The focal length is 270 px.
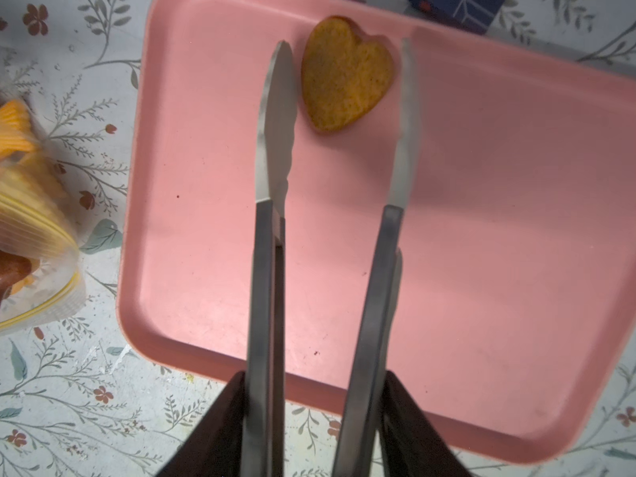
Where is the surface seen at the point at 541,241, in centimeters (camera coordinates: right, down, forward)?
(13.5, 0.2, 16.1)

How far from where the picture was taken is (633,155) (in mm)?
149

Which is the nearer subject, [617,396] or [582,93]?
[582,93]

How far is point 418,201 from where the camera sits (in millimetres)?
161

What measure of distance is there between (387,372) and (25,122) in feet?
0.802

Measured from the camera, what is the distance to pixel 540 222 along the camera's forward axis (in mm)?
159

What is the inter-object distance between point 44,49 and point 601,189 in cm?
33.8

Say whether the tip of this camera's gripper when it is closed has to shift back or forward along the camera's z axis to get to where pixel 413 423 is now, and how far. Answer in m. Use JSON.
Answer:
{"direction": "back", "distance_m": 0.025}

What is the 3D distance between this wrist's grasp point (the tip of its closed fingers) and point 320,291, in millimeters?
81

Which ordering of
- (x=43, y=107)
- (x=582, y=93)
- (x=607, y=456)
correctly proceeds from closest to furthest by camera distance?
(x=582, y=93), (x=43, y=107), (x=607, y=456)

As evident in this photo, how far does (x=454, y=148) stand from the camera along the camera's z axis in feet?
0.506

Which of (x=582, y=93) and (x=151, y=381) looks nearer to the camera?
(x=582, y=93)

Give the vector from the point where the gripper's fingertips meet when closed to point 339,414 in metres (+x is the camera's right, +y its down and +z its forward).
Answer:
(0.014, 0.057, 0.080)

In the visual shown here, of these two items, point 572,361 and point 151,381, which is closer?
point 572,361

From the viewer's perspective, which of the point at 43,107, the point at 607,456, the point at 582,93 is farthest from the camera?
the point at 607,456

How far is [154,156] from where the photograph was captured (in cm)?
16.4

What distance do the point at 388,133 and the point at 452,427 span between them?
7.36 inches

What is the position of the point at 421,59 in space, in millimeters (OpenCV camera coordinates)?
(57, -92, 146)

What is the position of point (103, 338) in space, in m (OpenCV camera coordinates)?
(-0.155, 0.068, 0.194)

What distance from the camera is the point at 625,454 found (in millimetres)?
187

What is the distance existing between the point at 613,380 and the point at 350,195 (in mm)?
210

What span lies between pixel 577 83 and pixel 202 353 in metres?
0.270

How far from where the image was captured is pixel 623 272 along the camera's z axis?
0.161 m

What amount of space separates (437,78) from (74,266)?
0.837ft

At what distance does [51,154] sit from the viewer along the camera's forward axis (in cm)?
17.1

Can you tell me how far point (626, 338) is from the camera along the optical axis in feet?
0.517

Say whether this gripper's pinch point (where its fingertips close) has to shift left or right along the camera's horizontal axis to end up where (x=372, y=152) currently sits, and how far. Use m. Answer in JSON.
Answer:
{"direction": "right", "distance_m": 0.032}
